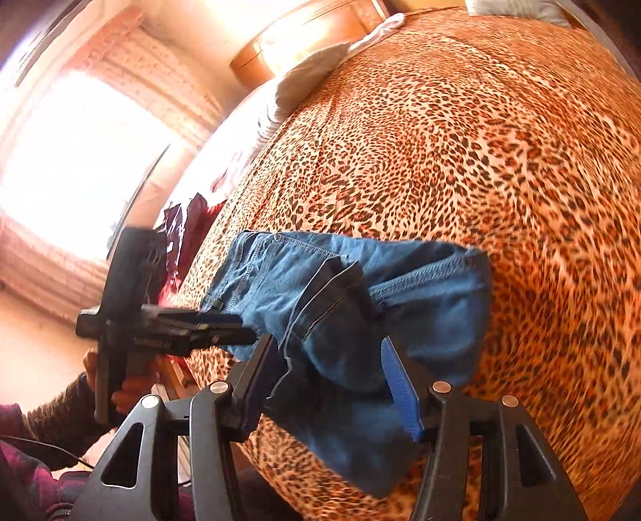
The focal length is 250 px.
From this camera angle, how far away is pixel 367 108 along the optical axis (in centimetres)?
39.7

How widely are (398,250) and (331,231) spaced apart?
0.119 m

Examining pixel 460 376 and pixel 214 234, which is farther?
pixel 214 234

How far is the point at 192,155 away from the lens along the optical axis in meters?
2.322

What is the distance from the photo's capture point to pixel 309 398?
0.193 m

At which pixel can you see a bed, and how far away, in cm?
[500, 160], 20.7 cm

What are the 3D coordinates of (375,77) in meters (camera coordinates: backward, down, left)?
(-0.447, -0.477, -0.119)

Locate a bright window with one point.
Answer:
(72, 160)

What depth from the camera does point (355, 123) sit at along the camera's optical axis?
393mm

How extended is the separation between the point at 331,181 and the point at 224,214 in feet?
0.993

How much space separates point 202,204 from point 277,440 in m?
0.909

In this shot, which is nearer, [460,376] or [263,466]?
[460,376]

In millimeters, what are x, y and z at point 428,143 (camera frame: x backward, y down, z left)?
(-278, -177, -139)

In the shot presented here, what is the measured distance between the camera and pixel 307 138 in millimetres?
464

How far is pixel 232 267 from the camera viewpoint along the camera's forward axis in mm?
369

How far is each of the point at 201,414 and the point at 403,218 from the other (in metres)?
0.259

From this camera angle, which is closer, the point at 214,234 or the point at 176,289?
the point at 214,234

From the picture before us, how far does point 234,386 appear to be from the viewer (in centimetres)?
8.1

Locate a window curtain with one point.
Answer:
(132,67)

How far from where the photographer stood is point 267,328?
0.834 ft
